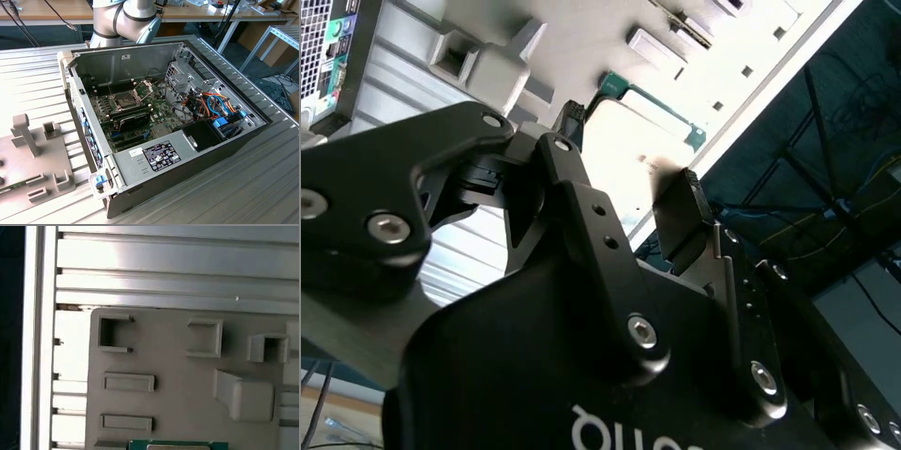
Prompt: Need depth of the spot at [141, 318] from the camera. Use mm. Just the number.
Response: 378

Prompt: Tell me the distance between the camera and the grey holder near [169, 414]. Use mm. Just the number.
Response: 373

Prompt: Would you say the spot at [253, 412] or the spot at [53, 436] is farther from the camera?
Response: spot at [53, 436]

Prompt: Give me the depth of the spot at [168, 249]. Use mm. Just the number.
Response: 385

